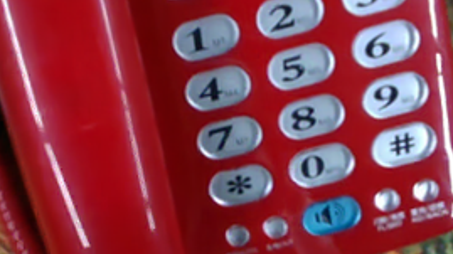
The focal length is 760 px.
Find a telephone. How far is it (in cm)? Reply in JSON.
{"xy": [314, 71], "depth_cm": 27.2}
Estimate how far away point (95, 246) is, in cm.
26.4
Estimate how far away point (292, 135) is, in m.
0.277
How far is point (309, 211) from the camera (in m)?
0.285
